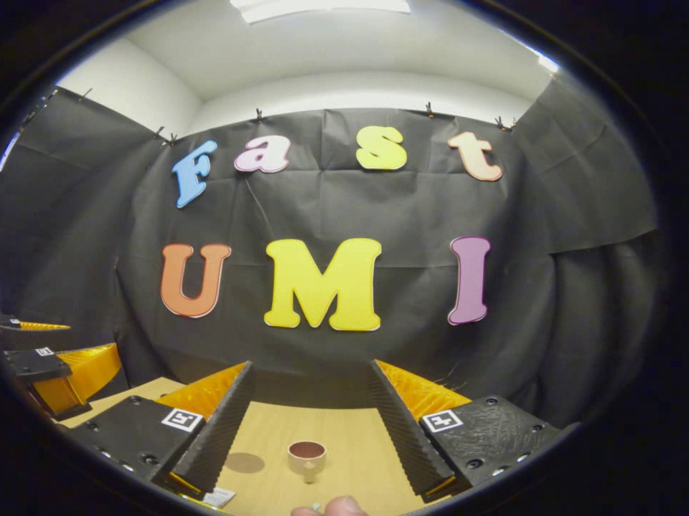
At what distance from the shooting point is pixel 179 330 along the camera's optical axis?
69.0cm

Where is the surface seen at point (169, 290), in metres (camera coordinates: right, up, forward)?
(-0.664, -0.126, 0.712)

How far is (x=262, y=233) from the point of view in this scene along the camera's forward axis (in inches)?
30.84

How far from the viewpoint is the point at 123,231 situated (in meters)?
0.681

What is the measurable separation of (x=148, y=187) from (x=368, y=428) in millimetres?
1414

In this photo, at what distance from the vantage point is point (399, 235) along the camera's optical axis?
0.751 metres

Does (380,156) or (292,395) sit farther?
(380,156)

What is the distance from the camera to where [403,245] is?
0.743 meters

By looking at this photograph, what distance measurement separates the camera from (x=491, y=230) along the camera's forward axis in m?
0.739

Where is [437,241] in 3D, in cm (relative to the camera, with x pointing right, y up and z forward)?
(30.9, 6.6, 74.2)

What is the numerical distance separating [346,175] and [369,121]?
0.370m

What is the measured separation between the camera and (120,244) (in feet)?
2.177

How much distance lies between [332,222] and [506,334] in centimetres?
76.7

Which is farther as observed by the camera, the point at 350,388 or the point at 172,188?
the point at 172,188

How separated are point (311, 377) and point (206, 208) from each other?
0.820 meters

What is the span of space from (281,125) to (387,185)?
1.983 feet

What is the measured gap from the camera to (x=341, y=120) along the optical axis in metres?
0.892

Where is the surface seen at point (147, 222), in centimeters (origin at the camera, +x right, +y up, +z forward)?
(-83.6, 20.7, 75.2)

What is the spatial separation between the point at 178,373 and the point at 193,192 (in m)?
0.858

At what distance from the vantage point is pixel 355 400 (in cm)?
65.1
